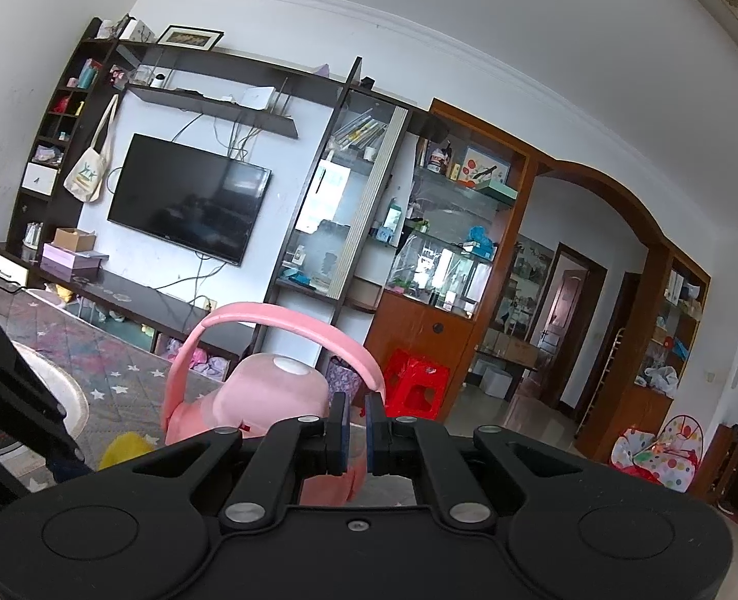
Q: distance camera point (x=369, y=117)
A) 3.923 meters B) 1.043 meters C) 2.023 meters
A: C)
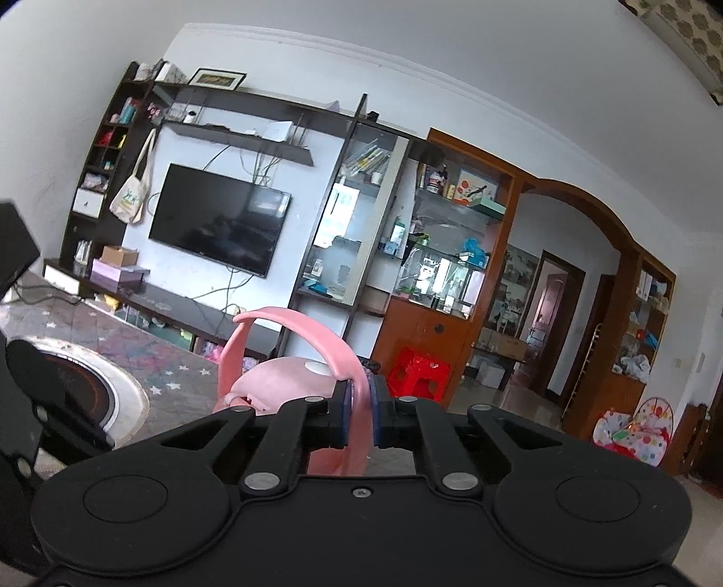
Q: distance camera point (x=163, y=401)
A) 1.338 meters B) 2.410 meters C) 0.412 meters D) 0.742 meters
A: C)
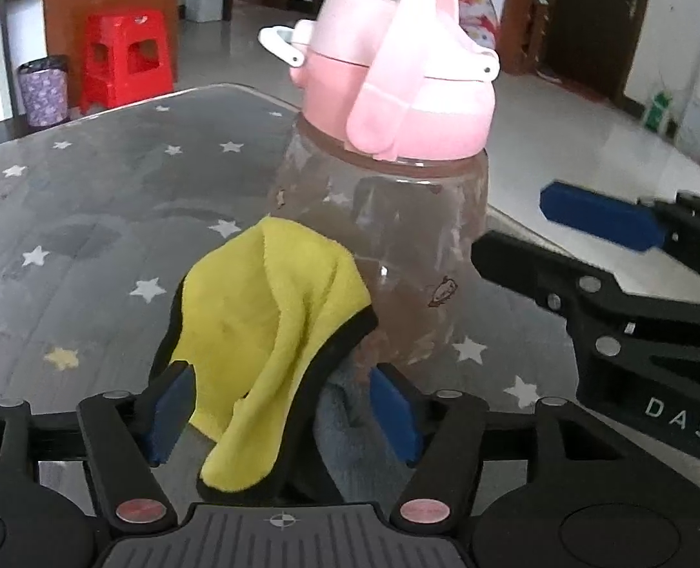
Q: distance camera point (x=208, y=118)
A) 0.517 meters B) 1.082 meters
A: A)
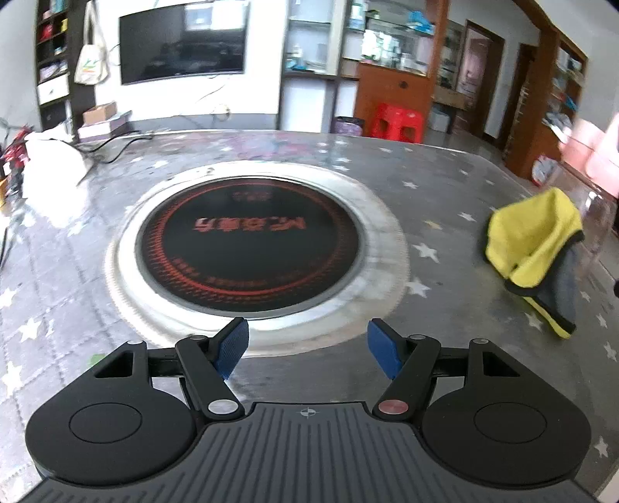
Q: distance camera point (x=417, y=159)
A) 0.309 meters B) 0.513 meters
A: B)
